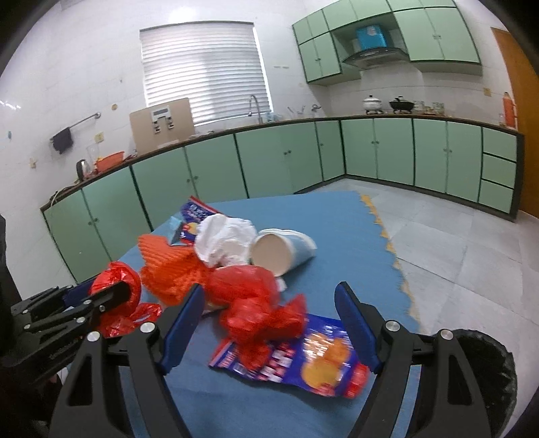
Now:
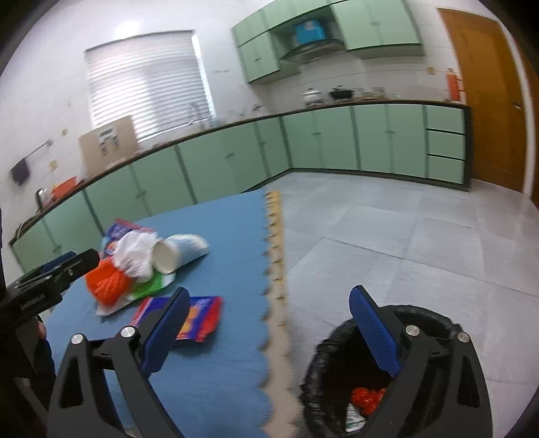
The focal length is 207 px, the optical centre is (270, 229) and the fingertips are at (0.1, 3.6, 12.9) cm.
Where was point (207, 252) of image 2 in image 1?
[314, 256]
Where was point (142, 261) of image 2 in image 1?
[239, 256]
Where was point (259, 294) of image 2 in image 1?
[402, 314]
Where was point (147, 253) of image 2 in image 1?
[245, 246]
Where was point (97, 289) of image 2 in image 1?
[174, 288]
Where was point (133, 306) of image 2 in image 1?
[215, 317]
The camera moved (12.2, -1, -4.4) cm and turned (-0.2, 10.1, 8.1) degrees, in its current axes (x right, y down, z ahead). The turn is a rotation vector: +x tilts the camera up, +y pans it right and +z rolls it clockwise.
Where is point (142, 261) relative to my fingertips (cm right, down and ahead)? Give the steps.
In image 1: (239, 256)
Lens distortion: too large to triangulate
Depth ~ 26.3 cm
Right of the camera ~ -19.0 cm
Down from the camera ~ 4.8 cm
From the fingertips = (right, down, depth) - fingertips = (-19.0, 4.8, 26.3) - (0.1, 3.6, 12.9) = (-19.1, 1.2, 13.4) cm
Between the fingers? no
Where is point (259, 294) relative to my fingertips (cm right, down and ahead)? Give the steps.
In image 1: (402, 314)
Lens distortion: too large to triangulate
Depth ~ 22.5 cm
Right of the camera ~ -1.2 cm
Down from the camera ~ 7.4 cm
From the fingertips = (right, down, depth) - fingertips = (-1.2, 7.4, 22.5) - (0.1, 3.6, 12.9) = (-1.3, 3.8, 9.6) cm
Between the fingers? no
